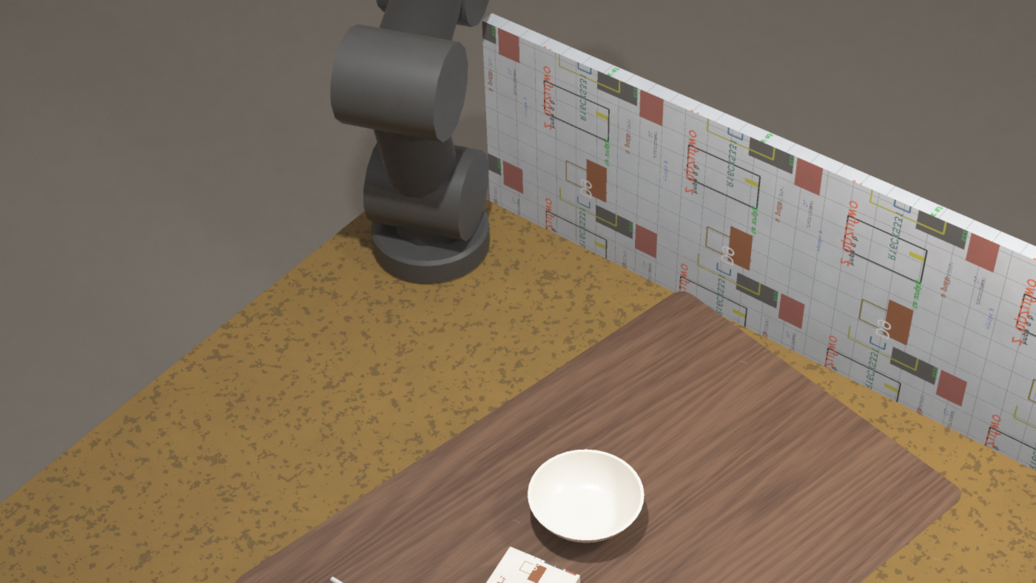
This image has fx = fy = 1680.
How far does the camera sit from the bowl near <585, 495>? About 5.6 ft
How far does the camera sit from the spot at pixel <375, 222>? About 6.4 ft
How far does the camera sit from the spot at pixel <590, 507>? About 5.6 ft
